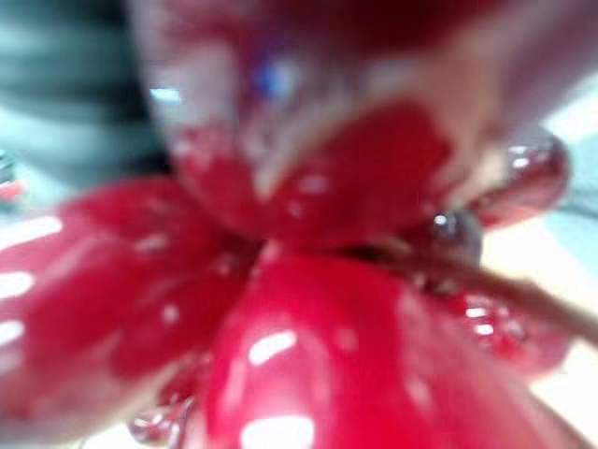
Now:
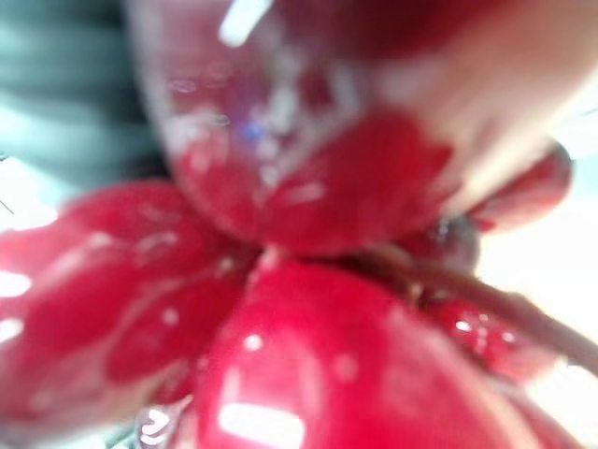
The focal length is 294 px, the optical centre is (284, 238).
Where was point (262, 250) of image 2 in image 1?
moved
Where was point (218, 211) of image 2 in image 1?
moved
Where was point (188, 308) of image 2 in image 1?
moved
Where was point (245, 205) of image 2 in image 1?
moved
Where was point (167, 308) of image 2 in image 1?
moved
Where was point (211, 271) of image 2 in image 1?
moved
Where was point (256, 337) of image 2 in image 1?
moved
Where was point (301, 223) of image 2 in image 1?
moved
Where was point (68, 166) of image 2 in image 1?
moved
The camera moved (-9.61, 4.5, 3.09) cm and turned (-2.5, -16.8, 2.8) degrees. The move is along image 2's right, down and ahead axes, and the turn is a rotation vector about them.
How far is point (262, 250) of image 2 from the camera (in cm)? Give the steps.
In image 1: it moved, so can't triangulate
Depth by eye ≈ 6.9 cm
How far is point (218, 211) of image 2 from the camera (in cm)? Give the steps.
In image 1: it moved, so can't triangulate
Depth by eye ≈ 6.0 cm
